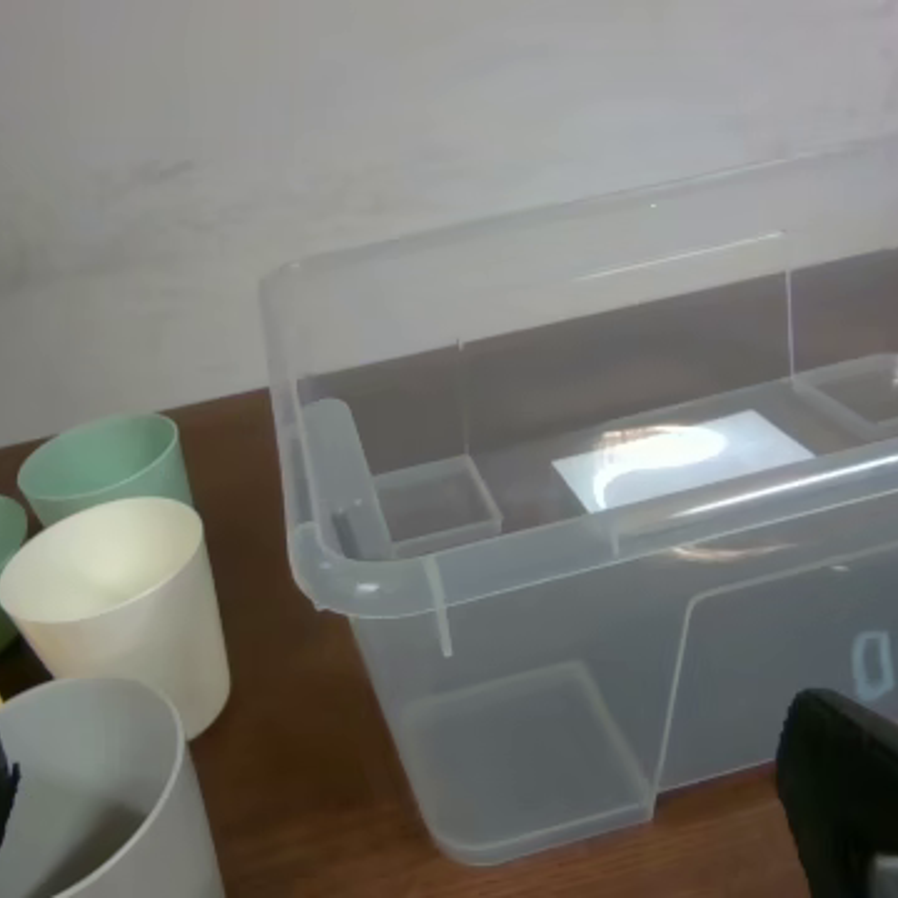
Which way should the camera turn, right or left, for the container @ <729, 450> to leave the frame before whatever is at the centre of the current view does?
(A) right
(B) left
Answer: B
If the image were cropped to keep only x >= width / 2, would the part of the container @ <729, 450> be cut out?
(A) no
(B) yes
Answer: A
